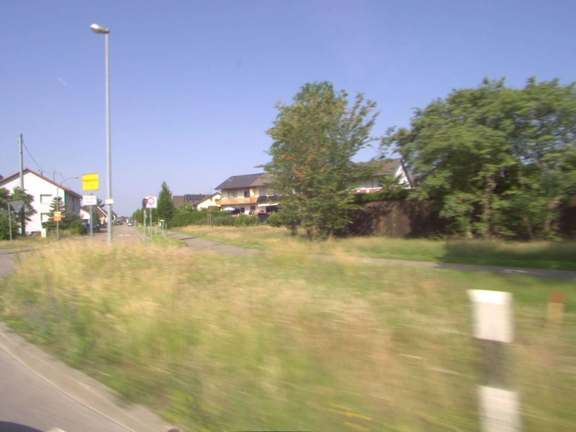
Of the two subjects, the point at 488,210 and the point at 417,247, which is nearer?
the point at 417,247

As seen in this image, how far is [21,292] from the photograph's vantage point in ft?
16.6

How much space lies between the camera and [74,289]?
4770mm

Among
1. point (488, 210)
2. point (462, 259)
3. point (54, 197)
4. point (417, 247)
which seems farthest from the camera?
point (54, 197)

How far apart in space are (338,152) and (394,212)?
560 cm

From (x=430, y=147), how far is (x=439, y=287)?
10.6 m

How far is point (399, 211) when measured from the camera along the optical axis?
21.6 metres

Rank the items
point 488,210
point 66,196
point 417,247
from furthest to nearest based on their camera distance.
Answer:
point 66,196 → point 488,210 → point 417,247

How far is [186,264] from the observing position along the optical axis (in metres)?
8.54

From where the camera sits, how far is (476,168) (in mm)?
17451

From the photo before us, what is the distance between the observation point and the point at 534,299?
580 cm

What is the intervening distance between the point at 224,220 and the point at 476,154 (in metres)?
39.9

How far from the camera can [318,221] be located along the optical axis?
63.3 ft

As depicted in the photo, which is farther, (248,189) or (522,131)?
(248,189)

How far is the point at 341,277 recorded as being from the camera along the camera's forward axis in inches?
306

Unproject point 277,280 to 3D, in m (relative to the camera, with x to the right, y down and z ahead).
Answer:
(-0.24, 1.43, 8.07)

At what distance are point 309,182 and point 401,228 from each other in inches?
253

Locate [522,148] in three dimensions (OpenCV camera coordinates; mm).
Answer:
(9703, -2689, 15216)

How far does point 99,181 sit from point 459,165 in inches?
581

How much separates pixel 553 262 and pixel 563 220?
346 inches

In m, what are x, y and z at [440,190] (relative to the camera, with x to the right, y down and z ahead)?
(7.27, -1.14, 17.33)

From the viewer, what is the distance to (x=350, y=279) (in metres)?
7.36

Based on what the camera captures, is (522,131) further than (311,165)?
No
